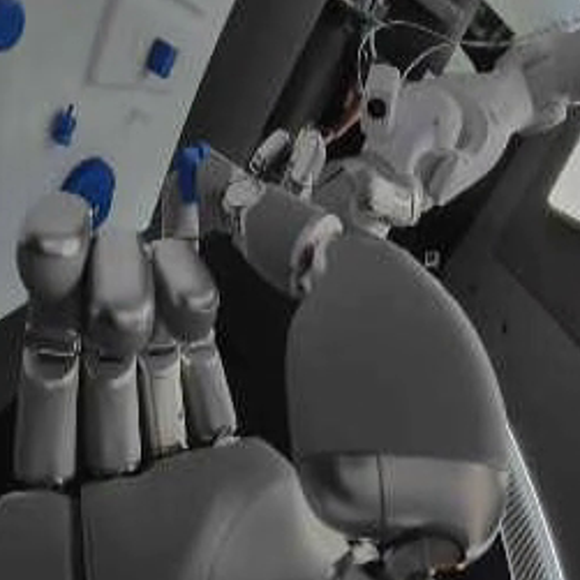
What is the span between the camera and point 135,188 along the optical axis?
0.293 m

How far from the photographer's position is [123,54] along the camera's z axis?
0.167 meters

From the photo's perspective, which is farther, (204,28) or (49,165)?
(204,28)

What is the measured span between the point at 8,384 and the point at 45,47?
0.901 feet

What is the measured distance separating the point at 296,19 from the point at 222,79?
243 millimetres

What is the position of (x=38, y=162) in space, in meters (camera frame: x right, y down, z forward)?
(-0.160, -0.065, 0.149)

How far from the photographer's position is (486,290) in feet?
9.978

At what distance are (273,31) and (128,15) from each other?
0.331 metres

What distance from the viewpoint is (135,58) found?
18.2cm

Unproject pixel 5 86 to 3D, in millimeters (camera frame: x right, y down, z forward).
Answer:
(-138, -80, 97)

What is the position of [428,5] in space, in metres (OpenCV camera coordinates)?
(0.600, -0.893, 1.001)

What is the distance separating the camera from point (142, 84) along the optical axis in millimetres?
210

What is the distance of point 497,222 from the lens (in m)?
3.125

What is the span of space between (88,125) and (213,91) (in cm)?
20.7

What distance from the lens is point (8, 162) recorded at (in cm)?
12.4

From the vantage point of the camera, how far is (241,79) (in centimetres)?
41.2

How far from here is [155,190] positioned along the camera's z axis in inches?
13.66

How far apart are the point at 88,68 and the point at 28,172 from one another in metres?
0.067

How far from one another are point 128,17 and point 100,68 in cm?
3.3
